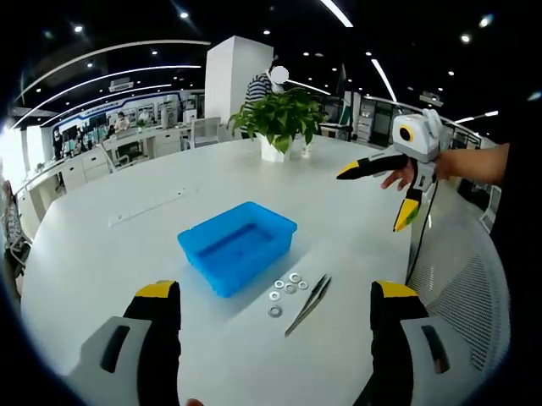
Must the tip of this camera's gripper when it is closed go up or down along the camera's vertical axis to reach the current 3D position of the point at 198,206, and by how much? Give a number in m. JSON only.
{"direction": "up", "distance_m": 0.050}

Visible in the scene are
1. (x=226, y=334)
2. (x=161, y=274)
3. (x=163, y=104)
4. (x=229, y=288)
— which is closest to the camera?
(x=226, y=334)

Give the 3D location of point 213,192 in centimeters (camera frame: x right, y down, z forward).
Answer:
(-17.6, -3.3, 50.1)

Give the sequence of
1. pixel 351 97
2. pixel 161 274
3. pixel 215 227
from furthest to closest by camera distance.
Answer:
1. pixel 351 97
2. pixel 215 227
3. pixel 161 274

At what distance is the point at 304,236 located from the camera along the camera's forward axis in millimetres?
350

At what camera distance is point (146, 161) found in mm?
802

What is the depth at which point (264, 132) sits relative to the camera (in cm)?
64.0

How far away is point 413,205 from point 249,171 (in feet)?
1.869

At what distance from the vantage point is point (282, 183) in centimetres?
57.2

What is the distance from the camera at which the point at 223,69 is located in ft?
8.292

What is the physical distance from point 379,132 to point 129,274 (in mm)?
6622

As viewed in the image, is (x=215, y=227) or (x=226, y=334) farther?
(x=215, y=227)

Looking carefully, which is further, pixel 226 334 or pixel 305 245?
pixel 305 245

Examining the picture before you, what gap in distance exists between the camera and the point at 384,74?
3112mm

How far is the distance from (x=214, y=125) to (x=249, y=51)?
1788 millimetres

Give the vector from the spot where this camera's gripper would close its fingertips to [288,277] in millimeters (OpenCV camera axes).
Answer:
(19, 56, 146)

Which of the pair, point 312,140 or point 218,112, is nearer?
point 312,140

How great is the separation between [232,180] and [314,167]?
36.5cm

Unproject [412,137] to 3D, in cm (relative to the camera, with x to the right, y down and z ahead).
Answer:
(20.1, -9.7, 19.0)

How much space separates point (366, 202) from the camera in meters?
0.492

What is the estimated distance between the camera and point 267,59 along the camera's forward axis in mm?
2782

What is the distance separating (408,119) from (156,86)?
6.293 meters

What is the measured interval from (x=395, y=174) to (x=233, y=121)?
0.656 metres

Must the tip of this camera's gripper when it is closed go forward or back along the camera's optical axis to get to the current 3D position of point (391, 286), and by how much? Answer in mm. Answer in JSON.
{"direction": "back", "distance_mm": 31}

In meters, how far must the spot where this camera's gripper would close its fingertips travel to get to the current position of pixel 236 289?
0.141

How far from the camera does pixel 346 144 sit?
148.7 cm

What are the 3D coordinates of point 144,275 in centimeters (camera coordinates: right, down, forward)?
(-21.9, 12.1, 22.5)
